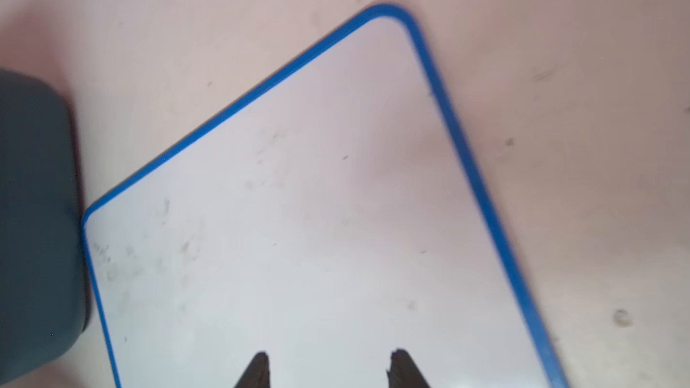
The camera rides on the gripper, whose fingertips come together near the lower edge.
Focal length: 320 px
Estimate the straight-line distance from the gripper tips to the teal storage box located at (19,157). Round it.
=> 29cm
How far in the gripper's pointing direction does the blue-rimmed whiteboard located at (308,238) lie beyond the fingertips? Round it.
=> 9cm
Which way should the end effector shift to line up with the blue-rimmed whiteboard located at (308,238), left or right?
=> left
